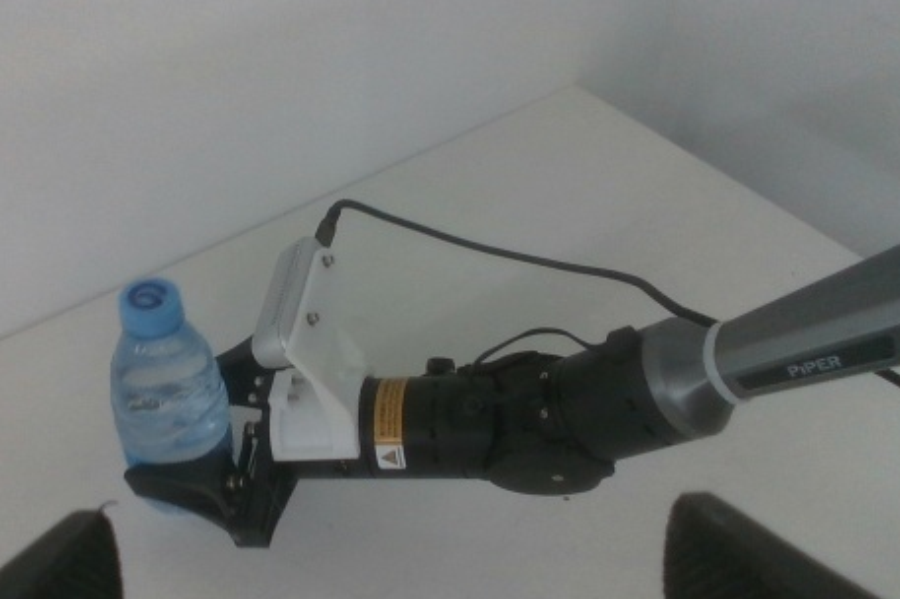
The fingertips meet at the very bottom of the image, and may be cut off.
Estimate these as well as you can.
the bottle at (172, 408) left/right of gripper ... left
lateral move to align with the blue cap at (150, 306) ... 11.0 centimetres left
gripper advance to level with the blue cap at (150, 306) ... 32.4 centimetres
